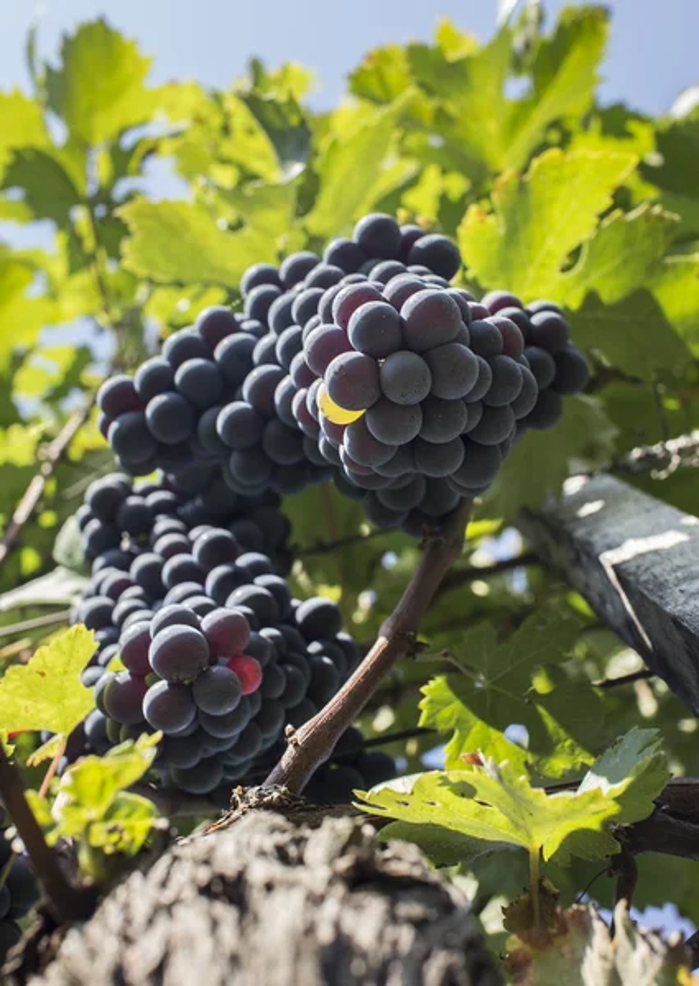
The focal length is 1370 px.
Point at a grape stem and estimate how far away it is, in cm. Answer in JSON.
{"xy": [377, 658], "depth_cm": 38.5}
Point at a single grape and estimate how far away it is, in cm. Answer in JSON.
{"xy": [430, 319], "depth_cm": 36.3}
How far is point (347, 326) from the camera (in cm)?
37.3
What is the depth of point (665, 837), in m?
0.342
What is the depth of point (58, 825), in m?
0.290
